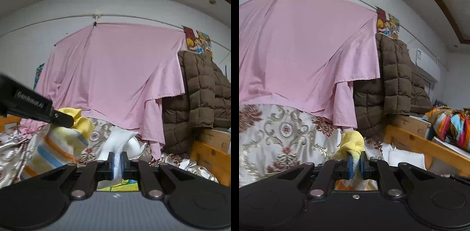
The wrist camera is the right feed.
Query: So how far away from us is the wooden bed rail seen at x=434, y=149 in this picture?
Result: 48.9 cm
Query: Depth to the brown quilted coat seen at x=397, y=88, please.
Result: 63.8 cm
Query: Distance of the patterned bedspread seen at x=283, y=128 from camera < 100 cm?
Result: yes
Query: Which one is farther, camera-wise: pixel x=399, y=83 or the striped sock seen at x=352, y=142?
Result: pixel x=399, y=83
